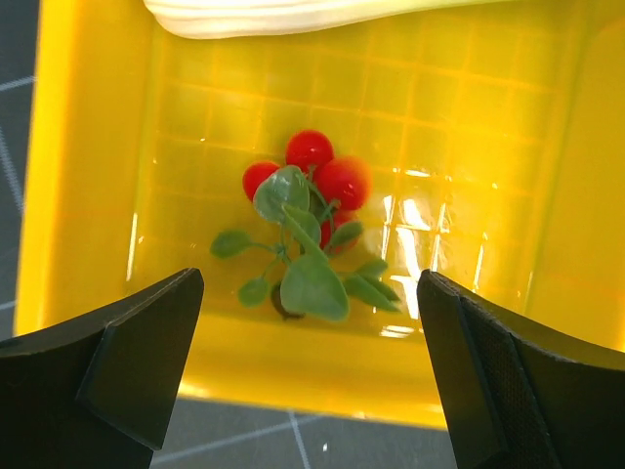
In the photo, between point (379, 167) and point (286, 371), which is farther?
point (379, 167)

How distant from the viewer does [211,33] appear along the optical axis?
174mm

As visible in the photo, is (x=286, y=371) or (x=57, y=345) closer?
(x=57, y=345)

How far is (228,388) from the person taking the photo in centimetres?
15.0

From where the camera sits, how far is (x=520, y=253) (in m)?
0.209

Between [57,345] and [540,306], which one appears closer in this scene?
[57,345]

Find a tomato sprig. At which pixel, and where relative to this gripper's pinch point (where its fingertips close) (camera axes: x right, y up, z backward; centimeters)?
(318, 181), offset (0.5, 4.2, -2.3)

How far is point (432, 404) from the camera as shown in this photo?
0.153 meters

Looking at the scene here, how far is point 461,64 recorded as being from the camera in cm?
19.9

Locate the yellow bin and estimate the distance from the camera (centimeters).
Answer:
[89,146], 15.0 centimeters

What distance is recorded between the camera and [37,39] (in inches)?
7.71

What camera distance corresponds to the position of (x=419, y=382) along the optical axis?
16.3 centimetres

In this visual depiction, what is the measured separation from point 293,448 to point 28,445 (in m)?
0.181

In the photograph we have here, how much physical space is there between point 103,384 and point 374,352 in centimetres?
13.4

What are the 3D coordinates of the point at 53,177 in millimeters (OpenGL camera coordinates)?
(-93, 20, -135)

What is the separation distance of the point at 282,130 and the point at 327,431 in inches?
6.71

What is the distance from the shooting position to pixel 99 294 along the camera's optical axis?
17.3 cm

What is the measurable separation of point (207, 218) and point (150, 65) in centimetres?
8.0

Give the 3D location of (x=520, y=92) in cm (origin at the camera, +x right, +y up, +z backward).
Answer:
(10.9, 7.5, -20.0)
